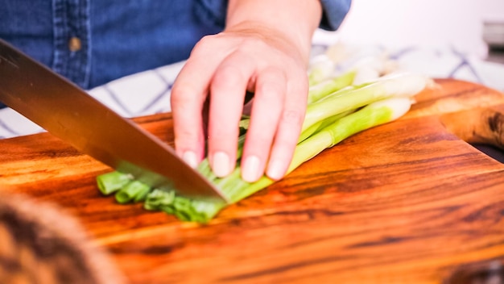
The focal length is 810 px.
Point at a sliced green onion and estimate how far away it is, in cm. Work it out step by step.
Location: (113, 181)
Edges: (98, 185), (132, 176)
Span in the image = √((132 - 98)² + (185 - 176)²) = 35 px
Real span ≈ 2.3 cm
Distance = focal length · real span / span in the image = 810 · 2.3 / 35 = 53.2 cm
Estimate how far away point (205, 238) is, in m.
0.496
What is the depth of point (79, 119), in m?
0.541
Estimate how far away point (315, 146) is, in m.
0.587
